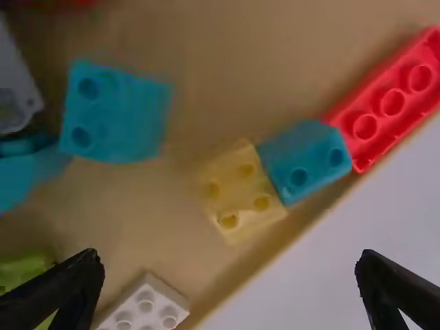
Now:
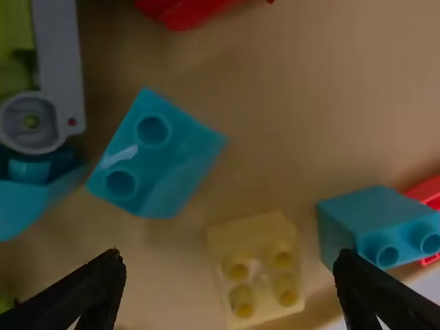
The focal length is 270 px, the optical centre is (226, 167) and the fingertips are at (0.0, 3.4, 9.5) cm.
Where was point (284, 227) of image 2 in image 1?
[242, 145]
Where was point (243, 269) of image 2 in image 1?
[214, 188]
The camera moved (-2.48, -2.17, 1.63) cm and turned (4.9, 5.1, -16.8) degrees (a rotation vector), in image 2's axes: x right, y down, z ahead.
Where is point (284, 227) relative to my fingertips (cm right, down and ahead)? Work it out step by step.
Same point in image 1: (242, 145)
Lens distortion: small
With the camera's turn undone = (242, 145) rotated by (-4.9, -5.1, 16.8) degrees = (221, 170)
Disparity in x = 221 − 284 = -63 px
Pixels from centre = 221 − 226 = -5 px
Depth = (focal length × move right − pixels from centre × move ahead) / disparity = (270 × (-2.48) − (-5) × 1.63) / (-63) = (-669.6 − (-8.15)) / (-63) = -661.45 / (-63) = 10.5 cm
Right of the camera = (x − centre x) × depth / focal length = (284 − 226) × 10.5 / 270 = 2.3 cm
Down from the camera = (y − centre y) × depth / focal length = (227 − 167) × 10.5 / 270 = 2.3 cm
From the fingertips = (right, down, depth) − fingertips = (2.3, 2.3, 10.5) − (0.0, 3.4, 9.5) = (2.3, -1.1, 1.0) cm
Between the fingers? maybe
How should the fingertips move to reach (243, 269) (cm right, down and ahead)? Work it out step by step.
Same point in image 1: (214, 188)
Lens distortion: small
With the camera's turn undone = (214, 188) rotated by (-4.9, -5.1, 16.8) degrees = (181, 203)
Disparity in y = 203 − 269 = -66 px
Pixels from centre = 203 − 167 = 36 px
Depth = (focal length × move down − pixels from centre × move ahead) / disparity = (270 × (-2.17) − 36 × 1.63) / (-66) = (-585.9 − 58.68) / (-66) = -644.58 / (-66) = 9.8 cm
Right of the camera = (x − centre x) × depth / focal length = (243 − 226) × 9.8 / 270 = 0.6 cm
Down from the camera = (y − centre y) × depth / focal length = (269 − 167) × 9.8 / 270 = 3.7 cm
From the fingertips = (right, down, depth) − fingertips = (0.6, 3.7, 9.8) − (0.0, 3.4, 9.5) = (0.6, 0.3, 0.3) cm
Between the fingers? yes
